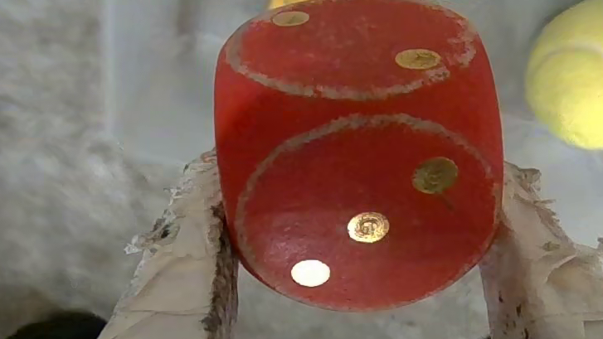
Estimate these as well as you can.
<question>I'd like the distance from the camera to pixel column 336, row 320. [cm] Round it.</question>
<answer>43 cm</answer>
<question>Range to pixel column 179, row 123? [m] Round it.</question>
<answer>0.30 m</answer>
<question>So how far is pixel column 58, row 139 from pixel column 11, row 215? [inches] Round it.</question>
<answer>4 in</answer>
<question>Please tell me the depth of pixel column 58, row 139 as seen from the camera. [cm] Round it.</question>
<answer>32 cm</answer>
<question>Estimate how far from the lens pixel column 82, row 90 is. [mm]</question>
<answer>294 mm</answer>
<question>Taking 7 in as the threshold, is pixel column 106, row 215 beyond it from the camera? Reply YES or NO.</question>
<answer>YES</answer>
